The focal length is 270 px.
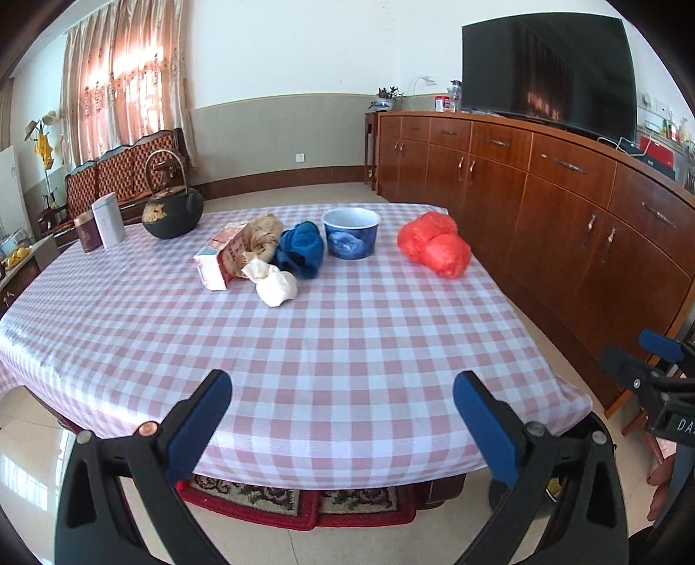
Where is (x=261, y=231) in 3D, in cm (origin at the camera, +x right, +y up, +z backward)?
(-11.5, 9.5, -37.0)

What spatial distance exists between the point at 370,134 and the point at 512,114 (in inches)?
60.86

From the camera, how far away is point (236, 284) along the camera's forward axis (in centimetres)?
32.5

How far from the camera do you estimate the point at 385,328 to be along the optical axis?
25.5 centimetres

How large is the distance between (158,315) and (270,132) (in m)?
2.513

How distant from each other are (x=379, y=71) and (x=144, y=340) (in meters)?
2.968

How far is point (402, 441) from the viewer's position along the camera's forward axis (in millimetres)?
165

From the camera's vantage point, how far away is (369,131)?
2.203 m

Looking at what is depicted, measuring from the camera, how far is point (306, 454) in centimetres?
16.5

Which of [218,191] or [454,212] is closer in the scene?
[454,212]

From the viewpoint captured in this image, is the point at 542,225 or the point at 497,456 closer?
the point at 497,456

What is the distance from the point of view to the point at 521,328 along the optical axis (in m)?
0.242

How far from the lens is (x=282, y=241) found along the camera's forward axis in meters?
0.349

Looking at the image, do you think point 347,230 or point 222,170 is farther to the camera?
point 222,170

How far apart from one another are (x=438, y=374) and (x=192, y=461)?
0.639 ft

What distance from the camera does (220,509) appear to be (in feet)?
1.134

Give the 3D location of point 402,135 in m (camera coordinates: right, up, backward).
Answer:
(0.450, 1.145, -1.604)
